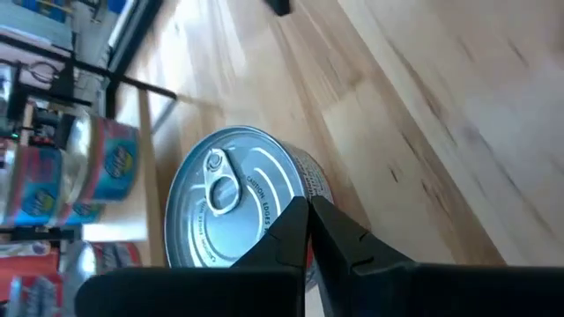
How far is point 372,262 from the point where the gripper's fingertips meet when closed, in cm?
5.1

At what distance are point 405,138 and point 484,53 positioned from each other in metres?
0.048

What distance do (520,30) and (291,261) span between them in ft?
0.428

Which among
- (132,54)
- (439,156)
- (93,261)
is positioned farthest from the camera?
(132,54)

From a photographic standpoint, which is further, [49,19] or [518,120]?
[49,19]

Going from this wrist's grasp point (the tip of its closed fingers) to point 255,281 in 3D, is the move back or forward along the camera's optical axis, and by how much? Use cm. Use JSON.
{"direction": "back", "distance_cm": 7.5}

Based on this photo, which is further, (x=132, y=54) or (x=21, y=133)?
(x=21, y=133)

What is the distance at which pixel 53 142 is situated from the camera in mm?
3075

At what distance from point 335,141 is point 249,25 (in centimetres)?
14.9

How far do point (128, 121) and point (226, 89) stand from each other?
4.90 inches

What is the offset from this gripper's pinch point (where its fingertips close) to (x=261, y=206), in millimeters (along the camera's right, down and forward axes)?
(-20, 0, 14)

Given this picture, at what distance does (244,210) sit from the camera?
0.422 ft

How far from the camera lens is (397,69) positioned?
5.84 inches

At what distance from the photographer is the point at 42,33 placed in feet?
15.272

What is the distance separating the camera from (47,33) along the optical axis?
15.387ft

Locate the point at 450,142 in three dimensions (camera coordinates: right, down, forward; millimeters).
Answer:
(74, -8, 125)

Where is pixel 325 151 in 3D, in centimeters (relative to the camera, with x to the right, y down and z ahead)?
(2.5, -0.6, 17.3)

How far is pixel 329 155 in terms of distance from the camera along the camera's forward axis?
17.0 centimetres

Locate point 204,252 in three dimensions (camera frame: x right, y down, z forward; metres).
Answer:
(-0.039, 0.044, 0.139)

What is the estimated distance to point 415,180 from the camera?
0.134 metres

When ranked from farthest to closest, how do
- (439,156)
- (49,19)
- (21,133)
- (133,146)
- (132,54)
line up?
(49,19)
(21,133)
(132,54)
(133,146)
(439,156)

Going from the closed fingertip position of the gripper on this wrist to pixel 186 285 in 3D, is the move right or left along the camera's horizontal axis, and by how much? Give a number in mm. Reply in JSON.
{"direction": "left", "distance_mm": 22}

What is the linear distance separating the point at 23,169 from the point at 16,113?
4.038 m

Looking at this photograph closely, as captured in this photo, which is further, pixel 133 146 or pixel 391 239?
pixel 133 146

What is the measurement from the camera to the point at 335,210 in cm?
9.1

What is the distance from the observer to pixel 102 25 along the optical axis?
14.563 feet
